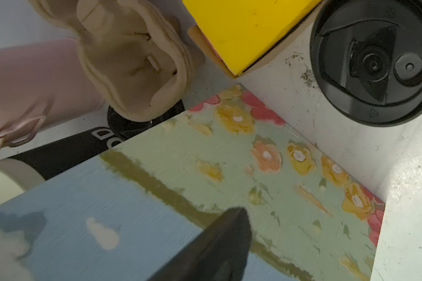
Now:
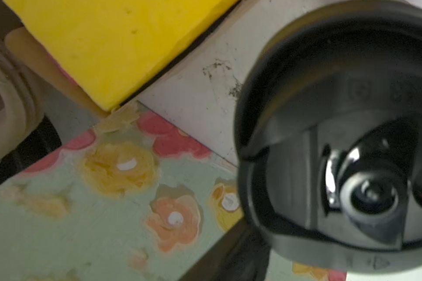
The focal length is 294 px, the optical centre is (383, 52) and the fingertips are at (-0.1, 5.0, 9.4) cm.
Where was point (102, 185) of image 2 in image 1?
[226, 125]
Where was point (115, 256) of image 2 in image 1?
[237, 164]
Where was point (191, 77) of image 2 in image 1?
[277, 65]
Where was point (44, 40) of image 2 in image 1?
[205, 31]
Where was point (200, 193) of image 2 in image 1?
[280, 145]
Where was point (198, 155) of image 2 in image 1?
[277, 123]
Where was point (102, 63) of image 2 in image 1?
[236, 45]
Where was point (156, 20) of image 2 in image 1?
[269, 17]
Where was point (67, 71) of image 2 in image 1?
[216, 50]
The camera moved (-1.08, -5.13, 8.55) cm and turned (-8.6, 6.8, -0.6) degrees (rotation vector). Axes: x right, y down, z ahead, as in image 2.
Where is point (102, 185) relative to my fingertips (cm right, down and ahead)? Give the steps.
Same point in image 1: (226, 125)
Lens distortion: small
Without the rotation = (226, 125) rotated by (8.6, -6.8, 0.6) degrees = (182, 81)
Disparity in y = 81 − 185 = -104 px
Pixels from centre = 81 − 52 = 29 px
Depth = (focal length × move down − pixels from centre × move ahead) ÷ disparity = (294 × (-5.13) − 29 × 8.55) ÷ (-104) = (-1508.22 − 247.95) ÷ (-104) = -1756.17 ÷ (-104) = 16.9 cm
Right of the camera ≈ -16.2 cm
Down from the camera ≈ 7.2 cm
Offset = (right, down, depth) − fingertips = (-16.2, 7.2, 16.9) − (-0.1, 5.0, 9.4) = (-16.1, 2.2, 7.5) cm
Between the fingers? no
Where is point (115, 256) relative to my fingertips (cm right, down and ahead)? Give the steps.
Same point in image 1: (237, 164)
Lens distortion: small
Without the rotation = (237, 164) rotated by (8.6, -6.8, 0.6) degrees = (198, 120)
Disparity in y = 120 − 256 = -136 px
Pixels from centre = 120 − 52 = 68 px
Depth = (focal length × move down − pixels from centre × move ahead) ÷ disparity = (294 × (-5.13) − 68 × 8.55) ÷ (-136) = (-1508.22 − 581.4) ÷ (-136) = -2089.62 ÷ (-136) = 15.4 cm
Right of the camera ≈ -14.1 cm
Down from the camera ≈ 10.1 cm
Offset = (right, down, depth) − fingertips = (-14.1, 10.1, 15.4) − (-0.1, 5.0, 9.4) = (-14.0, 5.1, 6.0) cm
Between the fingers? no
